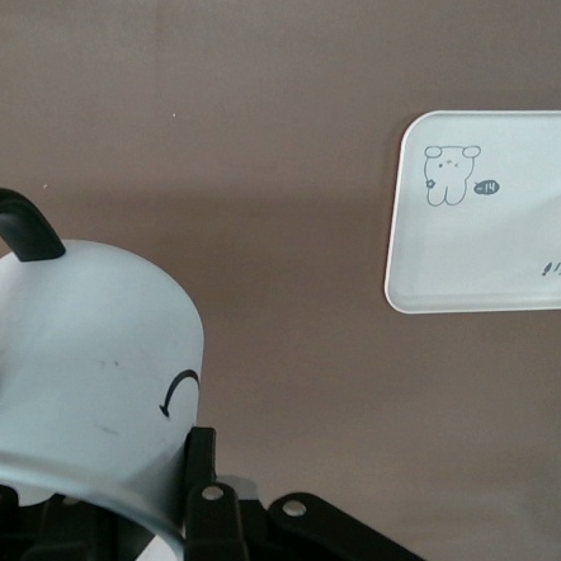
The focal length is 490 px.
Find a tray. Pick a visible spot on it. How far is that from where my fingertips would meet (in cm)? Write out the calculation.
Where the fingertips would meet: at (181, 456), depth: about 16.4 cm
Tray: at (494, 183), depth: about 51.6 cm
Forward = object depth - fingertip depth = 51.6 - 16.4 = 35.2 cm
Right of the fingertips: about 30.8 cm
Down from the fingertips: about -15.4 cm
Distance = sqrt(forward^2 + right^2 + down^2) = sqrt(35.2^2 + 30.8^2 + (-15.4)^2) = 49.2 cm
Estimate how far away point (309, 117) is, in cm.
48.2
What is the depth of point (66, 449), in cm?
12.1
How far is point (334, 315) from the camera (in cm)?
55.8
